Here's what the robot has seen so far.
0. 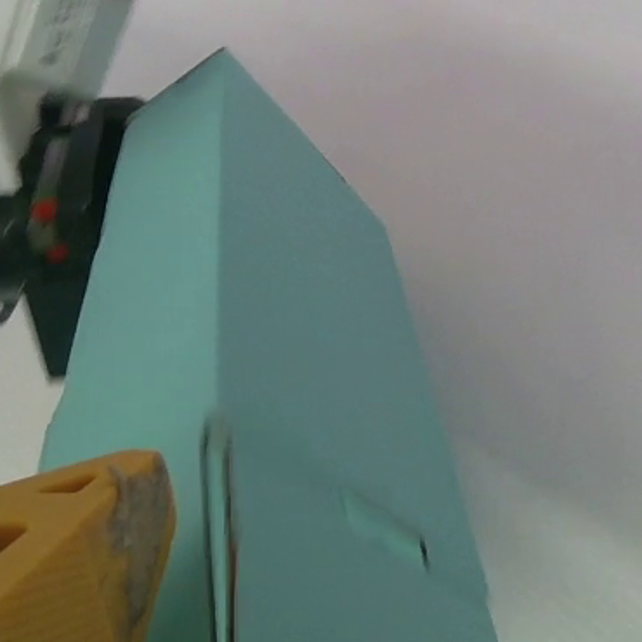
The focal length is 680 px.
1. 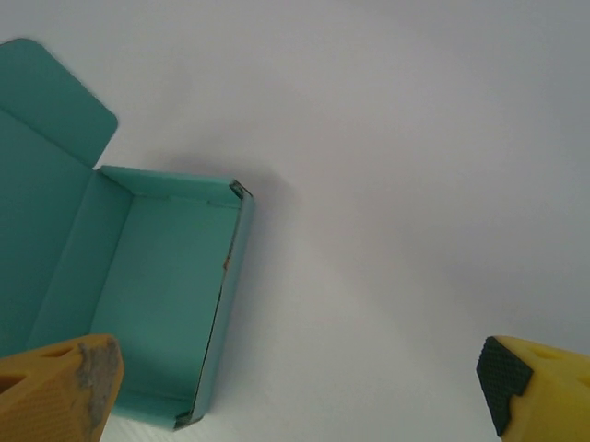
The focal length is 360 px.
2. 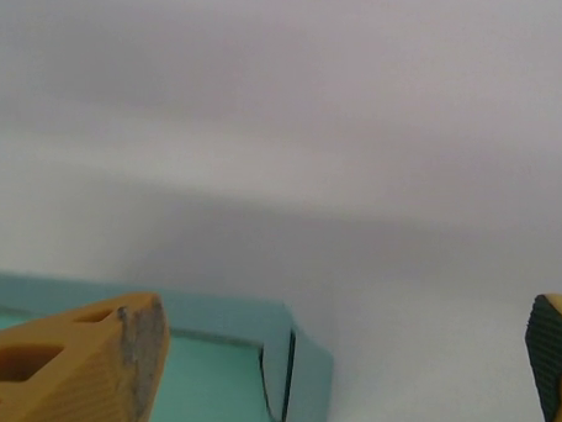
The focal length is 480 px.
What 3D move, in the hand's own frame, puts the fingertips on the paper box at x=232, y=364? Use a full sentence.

My fingers reach the paper box at x=232, y=364 once I move 6.2 centimeters to the left, 15.2 centimeters down and 11.3 centimeters forward.

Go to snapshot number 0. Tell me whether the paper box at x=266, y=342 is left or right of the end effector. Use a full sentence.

In the photo, the paper box at x=266, y=342 is found to the left of the gripper.

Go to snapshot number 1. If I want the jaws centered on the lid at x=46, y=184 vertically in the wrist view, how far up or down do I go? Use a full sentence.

The tool-frame vertical offset from the gripper line to the lid at x=46, y=184 comes out to 0.1 centimeters up.

